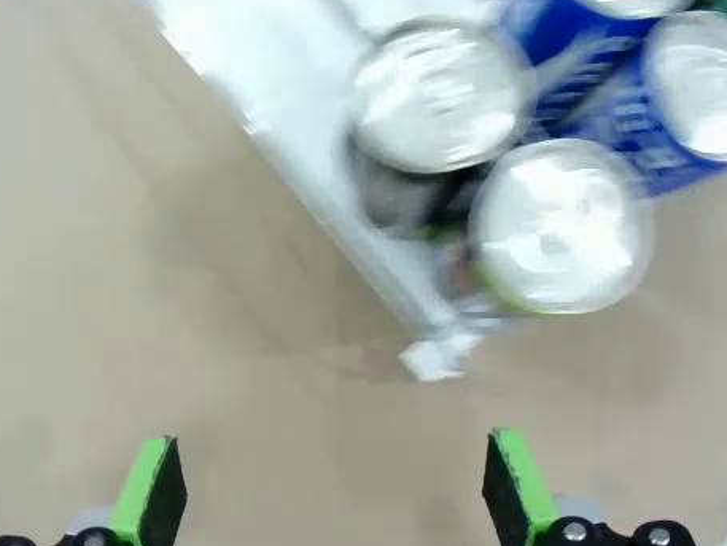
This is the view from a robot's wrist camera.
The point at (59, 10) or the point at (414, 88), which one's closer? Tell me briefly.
The point at (414, 88).

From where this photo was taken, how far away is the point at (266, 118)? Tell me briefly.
Close to 0.283 m.

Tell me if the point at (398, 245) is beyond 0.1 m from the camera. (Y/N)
Y

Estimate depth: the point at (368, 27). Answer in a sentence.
The depth is 0.290 m.

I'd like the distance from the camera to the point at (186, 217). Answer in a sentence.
It's 0.286 m away.

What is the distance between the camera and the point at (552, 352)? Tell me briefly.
Somewhere near 0.287 m.

